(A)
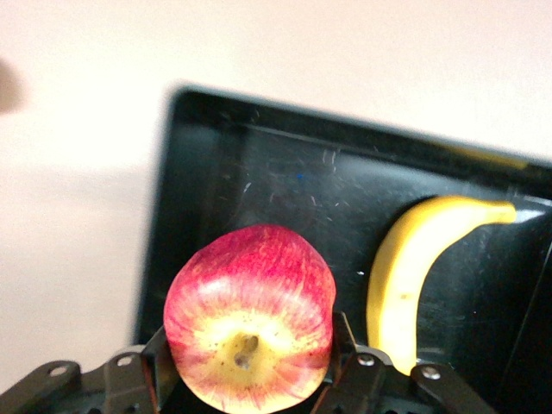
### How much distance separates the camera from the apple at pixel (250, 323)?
12 centimeters.

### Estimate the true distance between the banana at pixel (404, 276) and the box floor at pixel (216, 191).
17 centimeters.

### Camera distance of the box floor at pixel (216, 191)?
30 centimeters.

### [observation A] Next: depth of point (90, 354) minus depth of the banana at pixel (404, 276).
8 centimeters.

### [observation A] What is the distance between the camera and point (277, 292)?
12 centimeters.

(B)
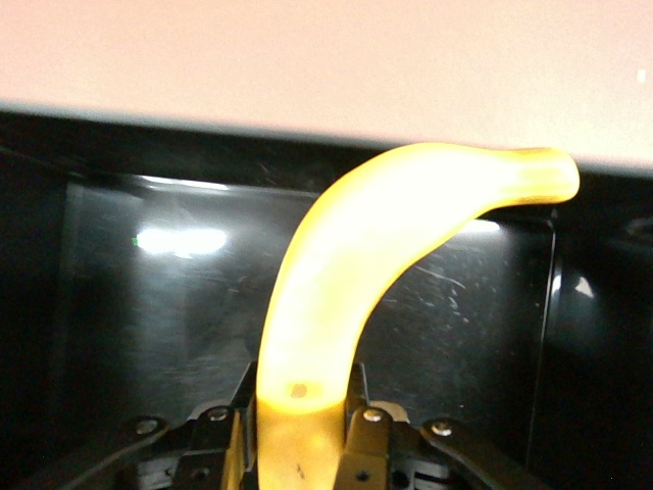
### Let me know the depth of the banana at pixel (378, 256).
12 centimeters.

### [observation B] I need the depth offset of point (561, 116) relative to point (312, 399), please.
11 centimeters.

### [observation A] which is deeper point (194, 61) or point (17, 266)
Point (17, 266).

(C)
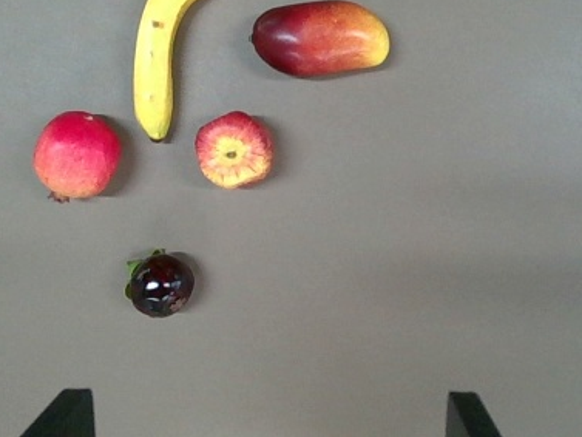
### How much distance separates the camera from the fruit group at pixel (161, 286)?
56 centimeters.

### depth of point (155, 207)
60 centimeters.

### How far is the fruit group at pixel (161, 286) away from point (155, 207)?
8 centimeters.

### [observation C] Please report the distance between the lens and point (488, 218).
58 centimeters.

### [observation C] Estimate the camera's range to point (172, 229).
60 centimeters.

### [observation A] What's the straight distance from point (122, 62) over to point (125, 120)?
5 centimeters.

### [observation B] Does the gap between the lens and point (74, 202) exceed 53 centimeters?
No.

